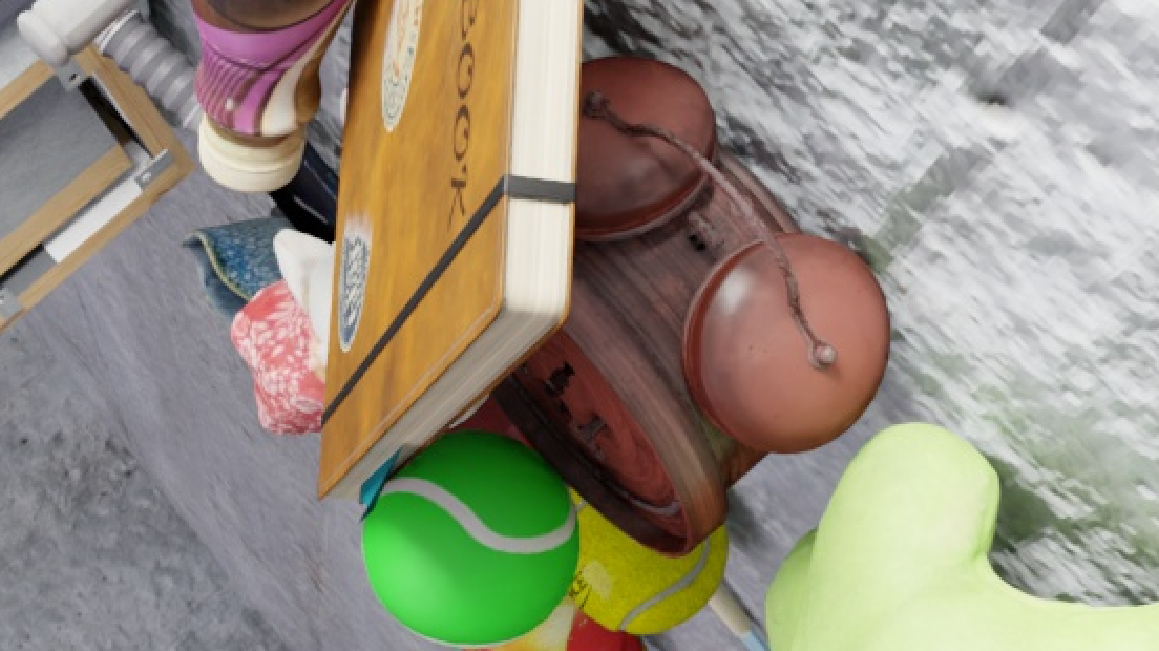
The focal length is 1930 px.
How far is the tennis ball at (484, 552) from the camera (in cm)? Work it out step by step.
Edges: (360, 536), (578, 536)
Actual span ~ 6.5 cm
Span in the image = 578 - 360 = 218 px
Distance = focal length * actual span / span in the image = 1930 * 6.5 / 218 = 57.5 cm
